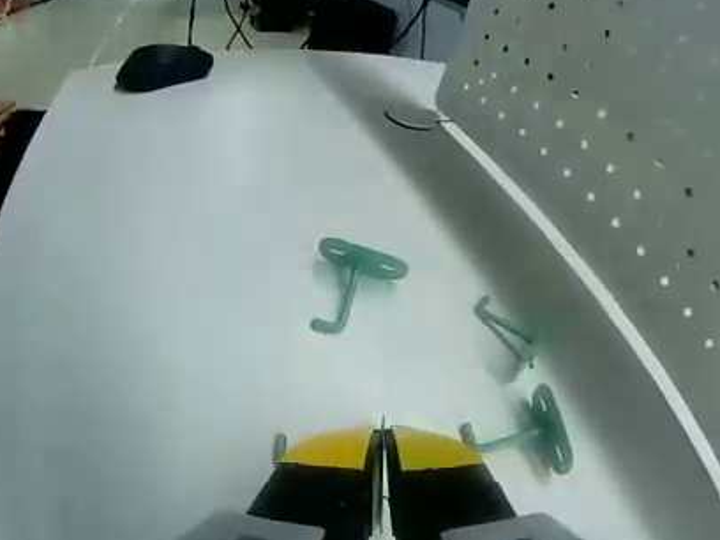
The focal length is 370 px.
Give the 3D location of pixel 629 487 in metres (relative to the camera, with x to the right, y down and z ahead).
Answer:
(0.140, 0.119, 0.133)

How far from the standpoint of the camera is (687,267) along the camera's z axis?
158 mm

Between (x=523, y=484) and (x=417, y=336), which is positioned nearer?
(x=523, y=484)

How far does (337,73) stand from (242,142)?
0.191 metres

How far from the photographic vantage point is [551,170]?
9.48 inches

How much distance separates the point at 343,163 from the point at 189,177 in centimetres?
10.8

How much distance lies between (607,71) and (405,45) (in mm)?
2285

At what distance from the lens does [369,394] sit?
0.151 m

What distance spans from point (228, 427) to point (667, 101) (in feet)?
0.916

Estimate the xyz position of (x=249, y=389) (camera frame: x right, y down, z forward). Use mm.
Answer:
(-45, 48, 141)

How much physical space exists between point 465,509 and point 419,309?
0.128 meters

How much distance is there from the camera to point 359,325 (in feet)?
0.568

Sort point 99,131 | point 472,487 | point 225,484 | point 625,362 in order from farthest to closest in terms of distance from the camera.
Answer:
1. point 99,131
2. point 625,362
3. point 225,484
4. point 472,487

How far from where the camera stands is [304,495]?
6.8 cm

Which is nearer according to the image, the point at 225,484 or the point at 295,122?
the point at 225,484

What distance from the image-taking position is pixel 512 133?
0.265 meters

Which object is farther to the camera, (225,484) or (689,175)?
(689,175)

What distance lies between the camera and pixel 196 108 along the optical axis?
10.67 inches

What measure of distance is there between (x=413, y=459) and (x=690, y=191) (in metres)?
0.209

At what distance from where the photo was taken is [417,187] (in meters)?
0.257

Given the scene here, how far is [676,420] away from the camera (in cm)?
16.5

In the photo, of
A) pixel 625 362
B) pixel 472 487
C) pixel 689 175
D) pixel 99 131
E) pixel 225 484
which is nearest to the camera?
pixel 472 487

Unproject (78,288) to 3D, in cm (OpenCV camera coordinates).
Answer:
(-14.0, 1.1, 14.6)
